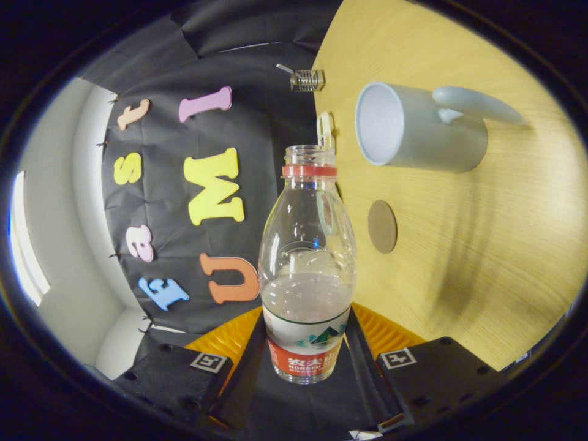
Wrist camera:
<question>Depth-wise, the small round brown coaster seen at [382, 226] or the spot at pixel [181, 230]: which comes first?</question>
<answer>The small round brown coaster seen at [382, 226] is nearer.</answer>
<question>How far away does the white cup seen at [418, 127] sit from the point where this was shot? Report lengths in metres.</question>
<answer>Close to 0.102 metres.</answer>
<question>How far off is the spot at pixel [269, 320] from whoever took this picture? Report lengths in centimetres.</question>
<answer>11.0 centimetres from the camera.</answer>
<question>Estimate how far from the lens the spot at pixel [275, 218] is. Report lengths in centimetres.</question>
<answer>Somewhere near 10.6 centimetres.</answer>
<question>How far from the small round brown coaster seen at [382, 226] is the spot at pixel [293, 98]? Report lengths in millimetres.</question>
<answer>Roughly 771 millimetres.</answer>
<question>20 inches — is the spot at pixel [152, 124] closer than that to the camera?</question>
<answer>nope</answer>
